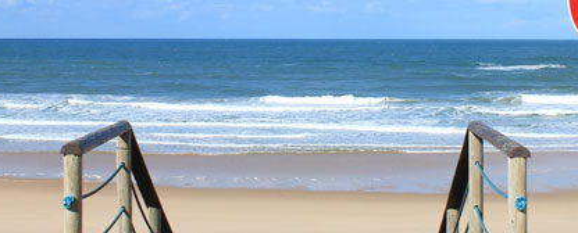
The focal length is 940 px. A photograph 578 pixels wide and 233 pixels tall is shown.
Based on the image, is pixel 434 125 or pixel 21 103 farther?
pixel 21 103

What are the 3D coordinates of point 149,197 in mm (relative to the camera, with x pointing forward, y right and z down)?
(7281, -1063, 621)

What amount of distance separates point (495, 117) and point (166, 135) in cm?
1030

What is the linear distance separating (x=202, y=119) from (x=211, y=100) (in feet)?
31.0

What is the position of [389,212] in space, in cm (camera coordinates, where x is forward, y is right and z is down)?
(1199, 129, 123)

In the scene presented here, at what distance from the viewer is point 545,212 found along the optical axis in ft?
38.4

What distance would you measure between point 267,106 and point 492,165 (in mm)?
18386

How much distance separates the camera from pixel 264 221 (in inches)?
450

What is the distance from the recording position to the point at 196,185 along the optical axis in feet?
48.2

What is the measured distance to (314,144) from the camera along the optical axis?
67.5 feet

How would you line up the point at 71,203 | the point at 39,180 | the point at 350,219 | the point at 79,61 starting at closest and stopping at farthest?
the point at 71,203
the point at 350,219
the point at 39,180
the point at 79,61

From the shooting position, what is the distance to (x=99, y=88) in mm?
43826

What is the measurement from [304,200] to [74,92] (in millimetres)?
30192

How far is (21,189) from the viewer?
553 inches

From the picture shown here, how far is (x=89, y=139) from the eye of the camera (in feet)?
17.0

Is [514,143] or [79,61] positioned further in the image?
[79,61]

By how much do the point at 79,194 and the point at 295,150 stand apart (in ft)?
48.2

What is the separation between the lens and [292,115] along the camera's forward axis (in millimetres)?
29366

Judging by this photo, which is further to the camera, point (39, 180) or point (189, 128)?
point (189, 128)

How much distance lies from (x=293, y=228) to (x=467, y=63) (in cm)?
6434

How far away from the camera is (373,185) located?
1459 centimetres

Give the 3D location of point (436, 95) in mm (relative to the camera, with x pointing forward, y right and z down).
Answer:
(40435, 6382, -928)

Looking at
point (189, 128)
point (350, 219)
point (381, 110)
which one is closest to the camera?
point (350, 219)
